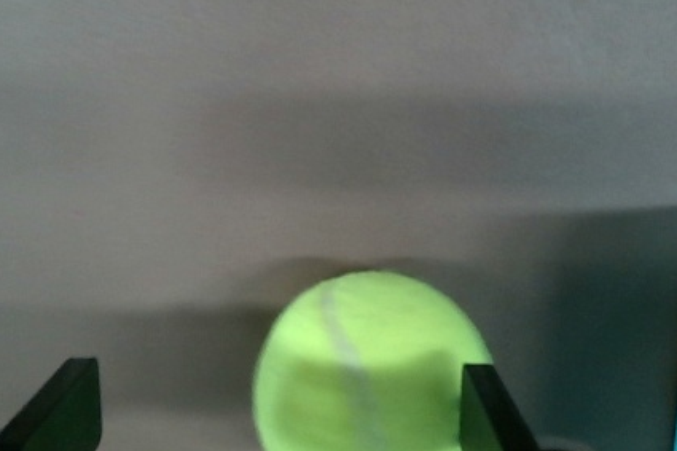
How big is the sideways gap from the hand to the yellow-green tennis ball at <359, 372>, and which way?

Maybe 20 mm to the right.

